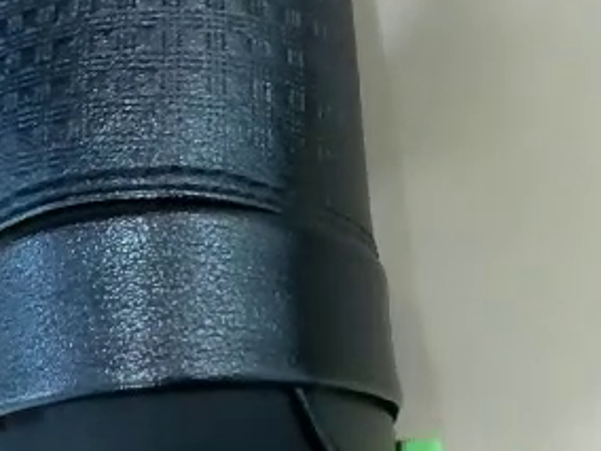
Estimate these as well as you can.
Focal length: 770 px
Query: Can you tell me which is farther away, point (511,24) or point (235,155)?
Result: Point (511,24)
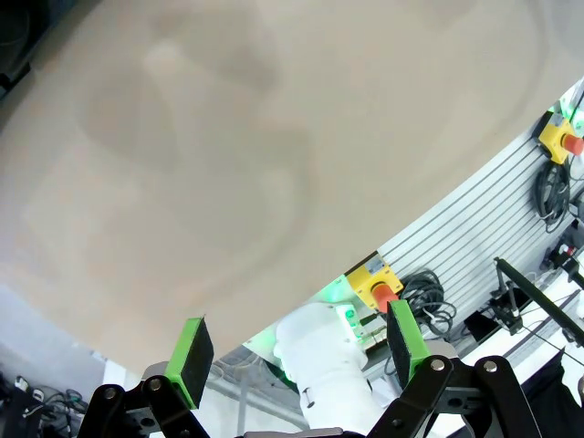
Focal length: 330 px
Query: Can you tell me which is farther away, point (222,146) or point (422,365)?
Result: Point (222,146)
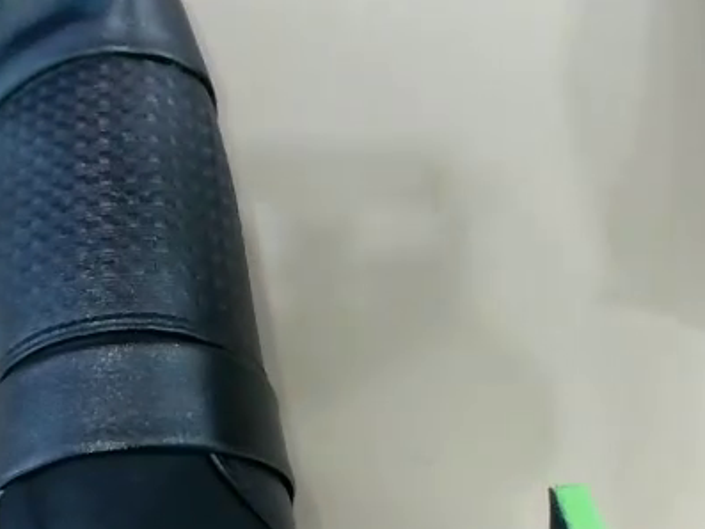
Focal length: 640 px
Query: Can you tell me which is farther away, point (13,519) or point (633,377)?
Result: Point (633,377)
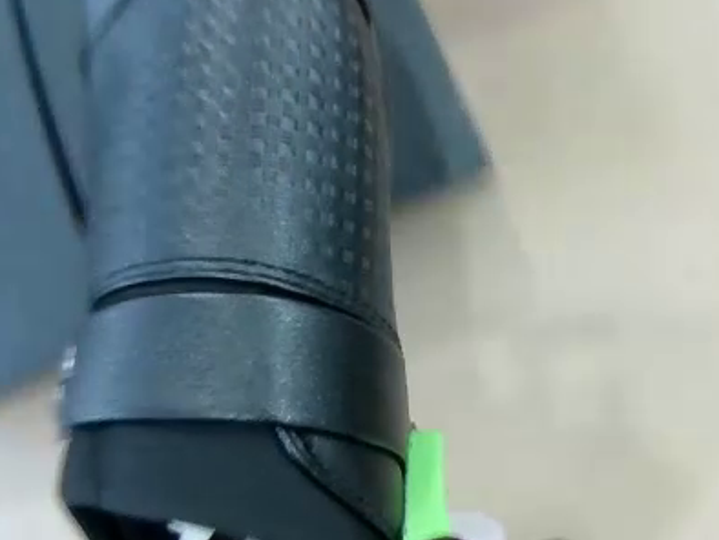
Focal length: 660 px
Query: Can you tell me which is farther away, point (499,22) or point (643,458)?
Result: Point (499,22)
